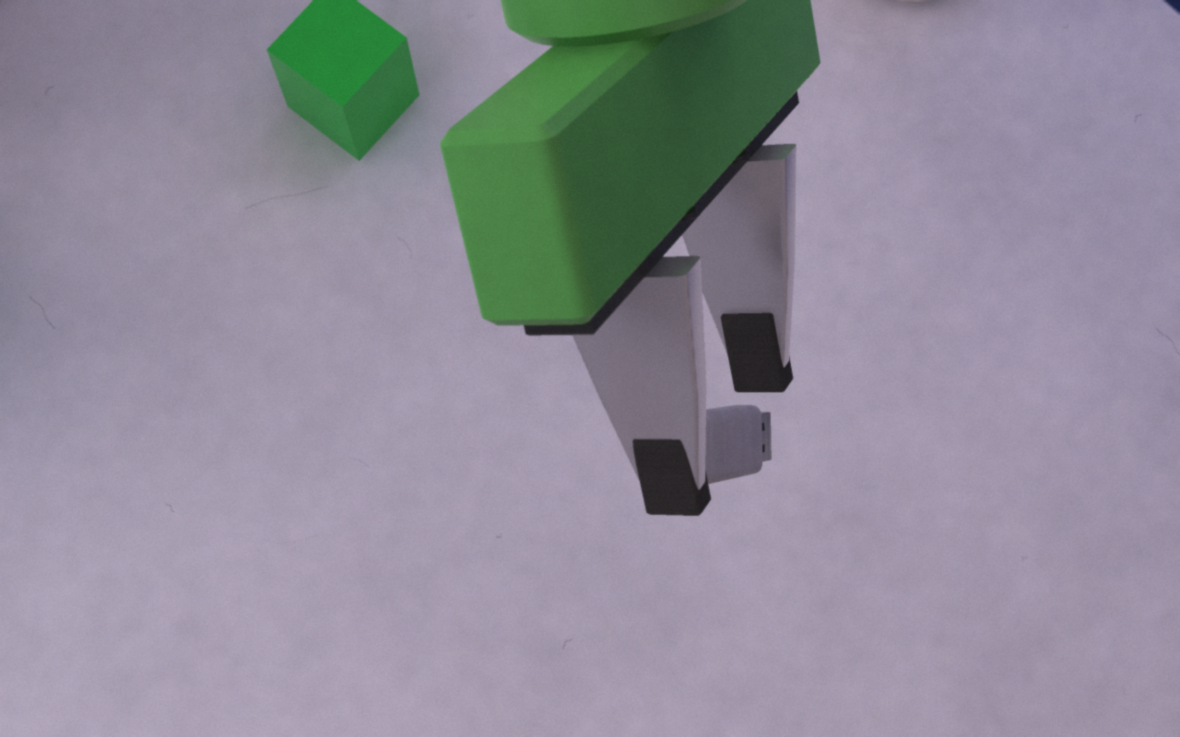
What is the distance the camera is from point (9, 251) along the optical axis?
813 mm

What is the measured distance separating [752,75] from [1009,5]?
1.302 ft

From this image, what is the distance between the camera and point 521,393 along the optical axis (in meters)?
0.790

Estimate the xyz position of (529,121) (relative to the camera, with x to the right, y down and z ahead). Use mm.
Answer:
(-11, -46, 385)

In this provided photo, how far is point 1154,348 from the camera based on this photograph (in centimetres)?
79.1

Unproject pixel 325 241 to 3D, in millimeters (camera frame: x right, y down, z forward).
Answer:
(-104, -50, 811)

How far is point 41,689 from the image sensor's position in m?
0.758

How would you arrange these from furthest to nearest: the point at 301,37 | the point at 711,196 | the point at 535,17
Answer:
the point at 301,37 → the point at 711,196 → the point at 535,17

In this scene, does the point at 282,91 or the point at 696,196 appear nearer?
the point at 696,196

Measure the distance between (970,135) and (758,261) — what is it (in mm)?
350

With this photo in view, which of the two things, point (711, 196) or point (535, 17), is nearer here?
point (535, 17)

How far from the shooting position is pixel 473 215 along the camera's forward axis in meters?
0.394

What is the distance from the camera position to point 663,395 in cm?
44.6

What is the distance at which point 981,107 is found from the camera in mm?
824

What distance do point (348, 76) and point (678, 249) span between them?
14.4 centimetres

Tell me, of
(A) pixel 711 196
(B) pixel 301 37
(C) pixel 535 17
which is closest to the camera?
(C) pixel 535 17

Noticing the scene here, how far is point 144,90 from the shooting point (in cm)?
83.3

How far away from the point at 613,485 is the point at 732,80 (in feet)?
1.102

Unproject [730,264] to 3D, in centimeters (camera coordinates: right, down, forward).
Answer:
(3.4, -2.5, 49.8)

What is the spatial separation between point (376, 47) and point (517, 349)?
0.417 ft

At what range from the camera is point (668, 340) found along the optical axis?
437 millimetres

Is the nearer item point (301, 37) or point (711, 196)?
point (711, 196)

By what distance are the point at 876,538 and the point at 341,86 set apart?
26.3 centimetres
